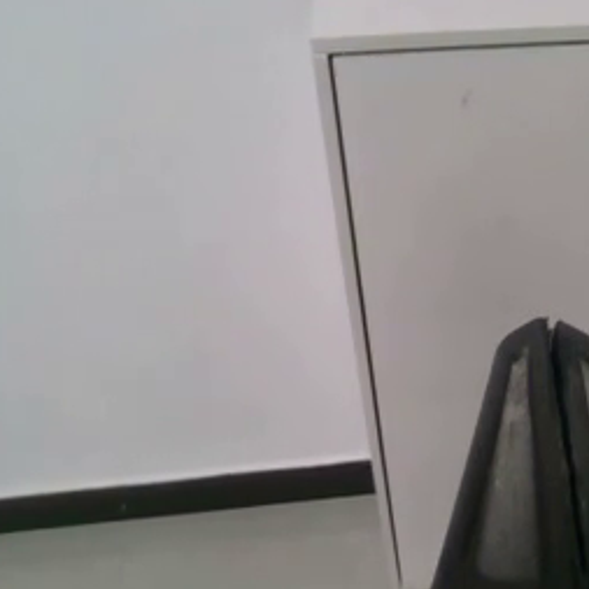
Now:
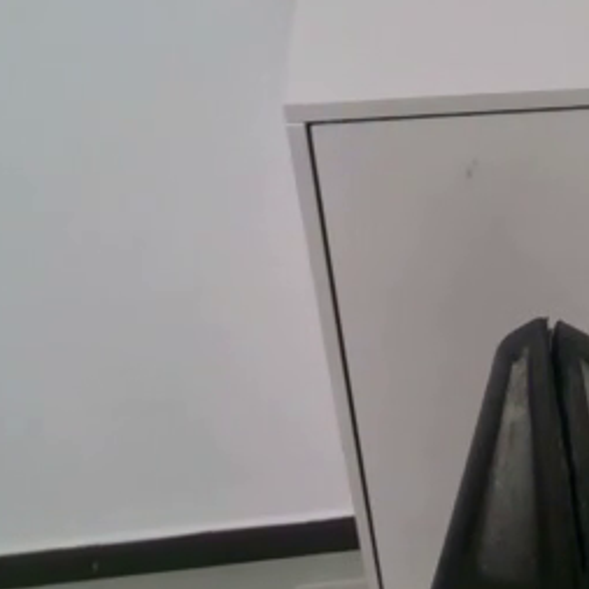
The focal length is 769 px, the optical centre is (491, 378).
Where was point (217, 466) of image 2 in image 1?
[238, 409]
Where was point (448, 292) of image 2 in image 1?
[450, 209]
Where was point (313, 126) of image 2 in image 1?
[334, 58]
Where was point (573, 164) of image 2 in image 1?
[556, 93]
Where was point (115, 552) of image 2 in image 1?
[142, 493]
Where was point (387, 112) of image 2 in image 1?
[400, 45]
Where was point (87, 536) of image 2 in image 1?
[116, 477]
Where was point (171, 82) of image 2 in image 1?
[204, 43]
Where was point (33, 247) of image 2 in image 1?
[77, 196]
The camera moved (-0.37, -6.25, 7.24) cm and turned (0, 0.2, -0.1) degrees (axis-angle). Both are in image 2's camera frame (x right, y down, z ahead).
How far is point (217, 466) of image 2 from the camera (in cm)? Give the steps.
In image 1: (238, 409)
Lens distortion: small
Corrected for the turn = (238, 409) rotated by (0, -0.2, 0.1) degrees = (235, 409)
Disparity in y = 409 - 466 = -57 px
Pixels from centre = 409 - 378 = 31 px
Depth = (focal length × move down - pixels from centre × move ahead) / disparity = (769 × (-6.25) - 31 × 7.24) / (-57) = (-4806.25 - 224.44) / (-57) = -5030.69 / (-57) = 88.3 cm
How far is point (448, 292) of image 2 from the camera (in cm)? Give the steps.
In image 1: (450, 209)
Lens distortion: small
Corrected for the turn = (450, 209) rotated by (0, -0.2, 0.1) degrees = (448, 209)
Disparity in y = 209 - 292 = -83 px
Pixels from centre = 209 - 378 = -169 px
Depth = (focal length × move down - pixels from centre × move ahead) / disparity = (769 × (-6.25) - (-169) × 7.24) / (-83) = (-4806.25 - (-1223.56)) / (-83) = -3582.69 / (-83) = 43.2 cm
